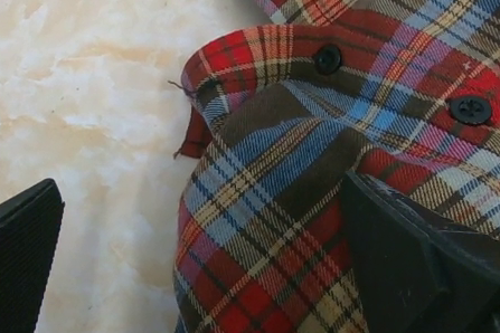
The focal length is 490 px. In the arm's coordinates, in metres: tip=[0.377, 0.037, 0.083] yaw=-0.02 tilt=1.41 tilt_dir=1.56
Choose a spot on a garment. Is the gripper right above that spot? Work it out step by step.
Garment: at (499, 2)
Going straight down, the gripper lands at: (205, 188)
Error right in the picture ≈ 0.106 m
Error up in the picture ≈ 0.067 m
Picture right, in the arm's axes = (cos(yaw), sin(yaw)) = (cos(-0.02), sin(-0.02)) = (1.000, -0.020)
Picture up, in the arm's axes = (-sin(yaw), cos(yaw)) = (0.020, 1.000)
Move = error right × picture right + error up × picture up = 0.106 × (1.000, -0.020) + 0.067 × (0.020, 1.000) = (0.107, 0.065) m
Target = tip + move = (0.377, 0.037) + (0.107, 0.065) = (0.484, 0.102) m
Distance to move = √(0.107² + 0.065²) = 0.125 m
Lined up (within 0.02 m)? 0.125 ≥ 0.02, so no
